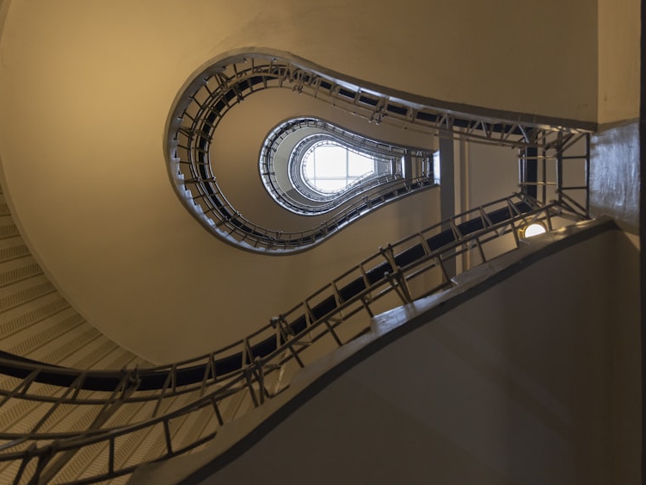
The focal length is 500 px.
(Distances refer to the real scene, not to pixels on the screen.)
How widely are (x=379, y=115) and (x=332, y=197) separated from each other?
8062 mm

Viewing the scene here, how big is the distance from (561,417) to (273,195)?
6.94m

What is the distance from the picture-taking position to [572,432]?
115 inches

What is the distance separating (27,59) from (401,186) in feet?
19.0

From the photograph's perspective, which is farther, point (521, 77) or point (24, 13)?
point (24, 13)

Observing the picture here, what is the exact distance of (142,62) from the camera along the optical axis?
14.6 feet

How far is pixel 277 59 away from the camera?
396 centimetres

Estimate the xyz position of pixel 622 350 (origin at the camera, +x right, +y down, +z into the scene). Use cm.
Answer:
(166, 60, 289)

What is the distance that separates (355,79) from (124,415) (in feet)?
11.0

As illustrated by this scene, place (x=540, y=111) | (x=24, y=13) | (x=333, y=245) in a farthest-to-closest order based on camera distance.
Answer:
1. (x=333, y=245)
2. (x=24, y=13)
3. (x=540, y=111)

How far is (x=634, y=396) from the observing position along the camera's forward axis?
111 inches

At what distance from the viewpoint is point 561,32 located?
3.15 metres

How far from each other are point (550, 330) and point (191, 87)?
3474 millimetres

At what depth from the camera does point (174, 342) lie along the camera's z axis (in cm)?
575

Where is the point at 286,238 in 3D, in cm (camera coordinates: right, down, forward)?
(-54, -6, 726)

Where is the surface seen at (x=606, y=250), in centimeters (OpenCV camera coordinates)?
(159, 4, 291)

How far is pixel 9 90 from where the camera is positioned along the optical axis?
432 cm

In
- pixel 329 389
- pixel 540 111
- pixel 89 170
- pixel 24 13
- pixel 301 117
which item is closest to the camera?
pixel 329 389

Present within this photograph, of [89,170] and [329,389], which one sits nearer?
[329,389]

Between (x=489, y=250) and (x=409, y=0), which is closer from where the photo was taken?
(x=409, y=0)

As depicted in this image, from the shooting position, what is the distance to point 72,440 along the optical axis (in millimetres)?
2299

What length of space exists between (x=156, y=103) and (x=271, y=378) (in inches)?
110

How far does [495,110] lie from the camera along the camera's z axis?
3.32 meters
